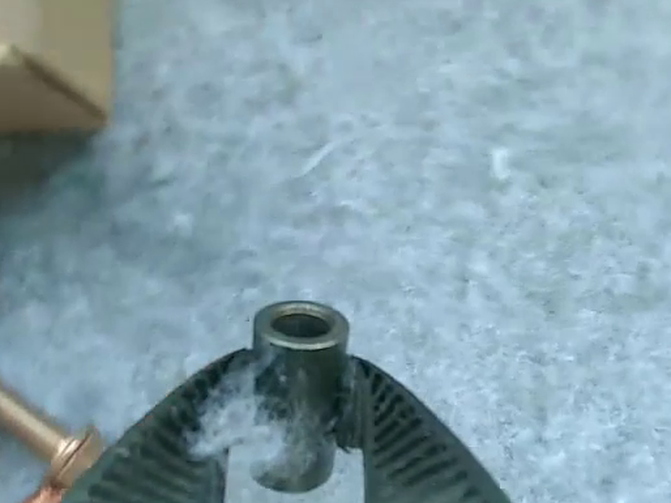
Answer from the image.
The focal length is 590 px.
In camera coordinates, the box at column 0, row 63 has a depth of 0.12m.
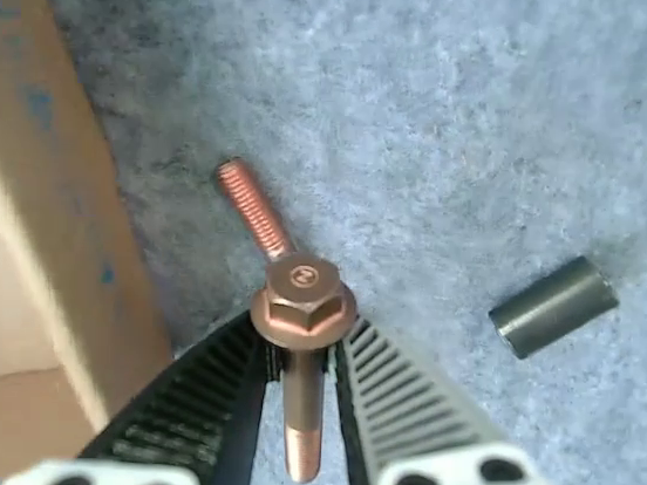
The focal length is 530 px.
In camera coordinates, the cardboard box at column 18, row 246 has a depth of 0.11m.
